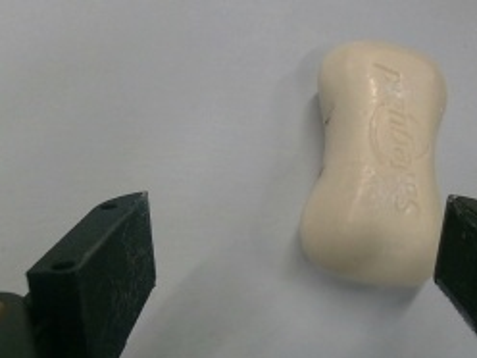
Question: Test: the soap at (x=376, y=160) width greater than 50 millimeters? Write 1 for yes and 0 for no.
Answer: 0

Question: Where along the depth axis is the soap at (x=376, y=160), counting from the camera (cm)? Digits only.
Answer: 13.6

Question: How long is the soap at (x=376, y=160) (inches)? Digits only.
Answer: 3.4

